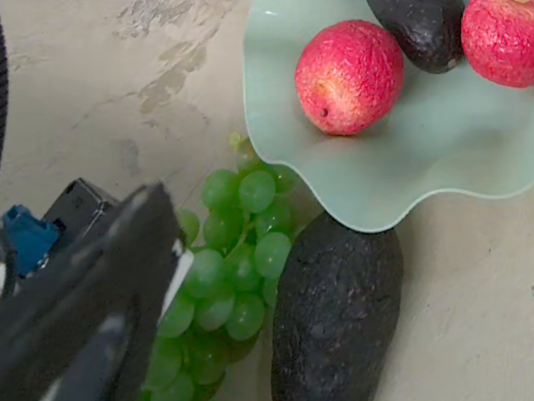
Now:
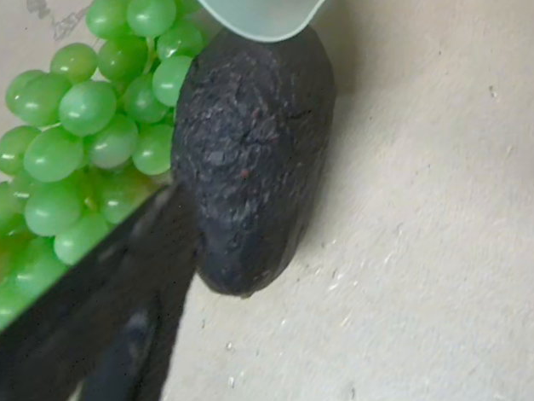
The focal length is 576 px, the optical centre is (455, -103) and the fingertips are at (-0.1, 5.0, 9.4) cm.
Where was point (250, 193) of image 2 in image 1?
[339, 365]
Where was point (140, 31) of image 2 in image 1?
[245, 207]
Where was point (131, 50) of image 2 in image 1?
[230, 222]
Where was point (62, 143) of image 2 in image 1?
[182, 304]
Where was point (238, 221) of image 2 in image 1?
[327, 391]
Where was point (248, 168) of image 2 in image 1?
[341, 342]
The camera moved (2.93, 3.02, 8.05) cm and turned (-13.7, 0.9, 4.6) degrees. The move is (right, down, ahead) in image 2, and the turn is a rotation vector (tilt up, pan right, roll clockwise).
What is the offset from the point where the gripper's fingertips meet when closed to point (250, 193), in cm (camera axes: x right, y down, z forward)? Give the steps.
Same point in image 1: (339, 365)
Lens distortion: small
With the camera's turn undone = (339, 365) rotated by (13.7, -0.9, -4.6) degrees = (374, 178)
Disparity in x = 374 - 250 = 124 px
Pixels from centre = 374 - 455 = -81 px
Depth = (focal length * move right - pixels from centre * move ahead) / disparity = (576 * 2.93 - (-81) * 8.05) / 124 = (1687.68 - (-652.05)) / 124 = 2339.73 / 124 = 18.9 cm
Right of the camera ~ -6.7 cm
Down from the camera ~ 9.1 cm
Offset = (right, down, depth) - fingertips = (-6.7, 9.1, 18.9) - (-0.1, 5.0, 9.4) = (-6.6, 4.1, 9.5) cm
Is that point where the fingertips would close? no
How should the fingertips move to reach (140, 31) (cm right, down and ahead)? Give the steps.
Same point in image 1: (245, 207)
Lens distortion: small
With the camera's turn undone = (245, 207) rotated by (13.7, -0.9, -4.6) degrees = (273, 62)
Disparity in x = 273 - 140 = 133 px
Pixels from centre = 273 - 455 = -182 px
Depth = (focal length * move right - pixels from centre * move ahead) / disparity = (576 * 2.93 - (-182) * 8.05) / 133 = (1687.68 - (-1465.1)) / 133 = 3152.78 / 133 = 23.7 cm
Right of the camera ~ -12.9 cm
Down from the camera ~ 5.2 cm
Offset = (right, down, depth) - fingertips = (-12.9, 5.2, 23.7) - (-0.1, 5.0, 9.4) = (-12.8, 0.2, 14.3) cm
Is that point where the fingertips would close? no
